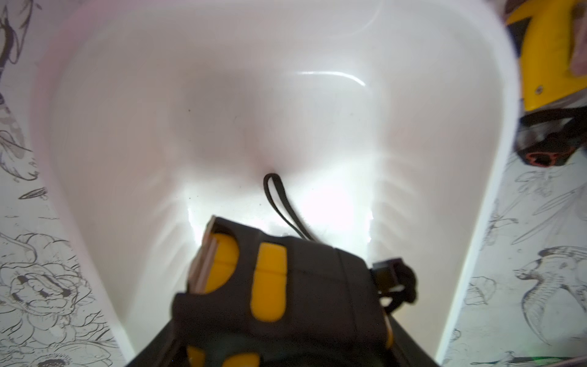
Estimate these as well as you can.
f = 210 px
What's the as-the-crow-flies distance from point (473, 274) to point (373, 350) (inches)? Around 8.0 inches.
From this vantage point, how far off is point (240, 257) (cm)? Around 6.6 centimetres.
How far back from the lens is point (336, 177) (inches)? Around 5.6 inches.
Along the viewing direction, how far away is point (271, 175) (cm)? Around 13.8 centimetres.
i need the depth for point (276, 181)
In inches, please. Around 5.5 inches.
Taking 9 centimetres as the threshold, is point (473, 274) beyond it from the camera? Yes.
